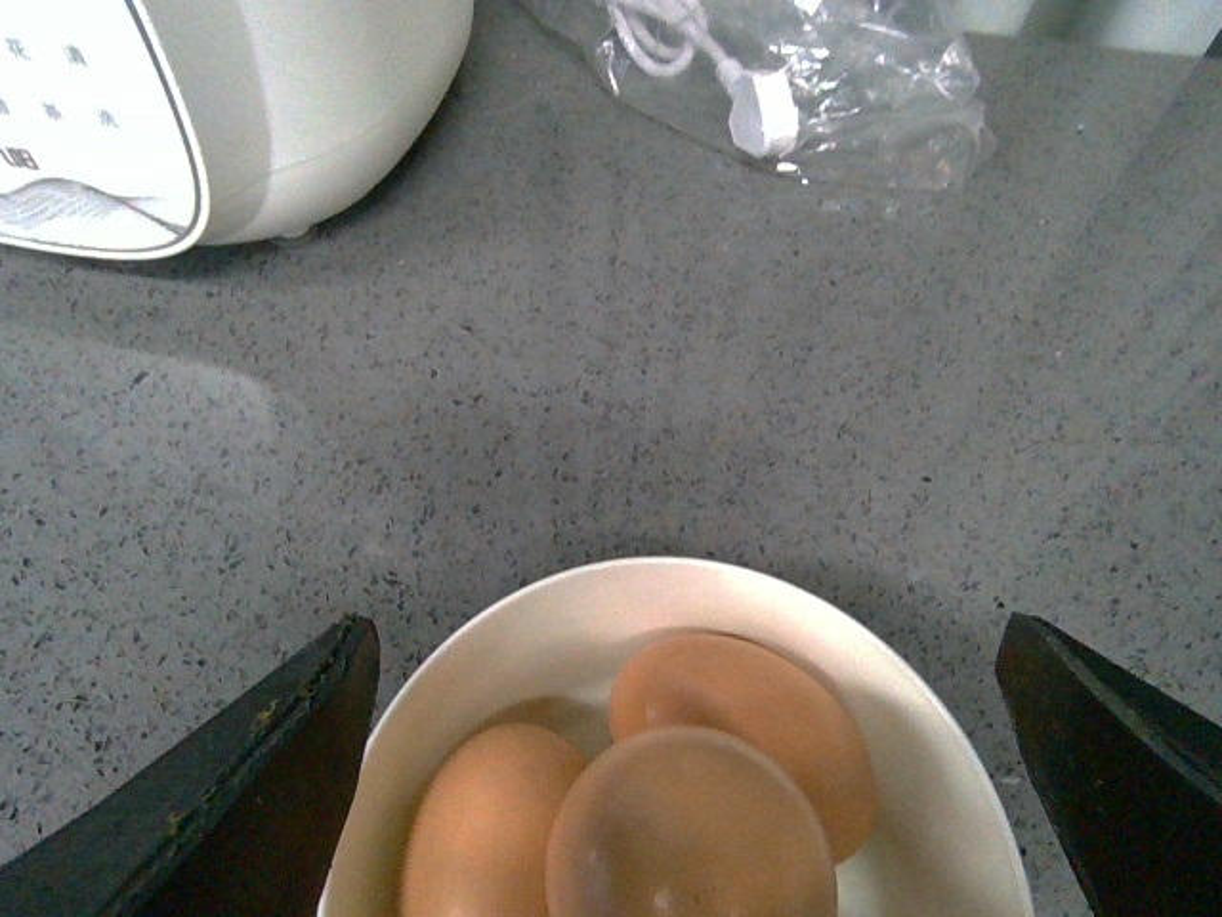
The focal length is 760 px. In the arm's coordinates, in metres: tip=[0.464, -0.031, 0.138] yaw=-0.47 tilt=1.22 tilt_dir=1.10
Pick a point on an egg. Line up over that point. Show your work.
Egg: at (722, 682)
Where the gripper would land: (643, 826)
Gap right in the picture: about 0.013 m
Gap up in the picture: about 0.014 m
Picture right, in the arm's axes = (cos(yaw), sin(yaw)) = (cos(-0.47), sin(-0.47)) = (0.892, -0.453)
Picture up, in the arm's axes = (-sin(yaw), cos(yaw)) = (0.453, 0.892)
Move = gap right * picture right + gap up * picture up = 0.013 * (0.892, -0.453) + 0.014 * (0.453, 0.892) = (0.018, 0.007) m
Goal = tip + move = (0.464, -0.031) + (0.018, 0.007) = (0.482, -0.024) m
Length of the move = sqrt(0.018^2 + 0.007^2) = 0.019 m
Lined up already (within 0.02 m)? 0.019 < 0.02, so yes
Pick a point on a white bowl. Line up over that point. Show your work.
White bowl: at (541, 658)
Where the gripper would land: (643, 826)
Gap right in the picture: about -0.022 m
Gap up in the picture: about 0.021 m
Picture right, in the arm's axes = (cos(yaw), sin(yaw)) = (cos(-0.47), sin(-0.47)) = (0.892, -0.453)
Picture up, in the arm's axes = (-sin(yaw), cos(yaw)) = (0.453, 0.892)
Move = gap right * picture right + gap up * picture up = -0.022 * (0.892, -0.453) + 0.021 * (0.453, 0.892) = (-0.010, 0.029) m
Goal = tip + move = (0.464, -0.031) + (-0.010, 0.029) = (0.454, -0.002) m
Length of the move = sqrt((-0.010)^2 + 0.029^2) = 0.031 m
Lined up already (within 0.02 m)? 0.031 >= 0.02, so no
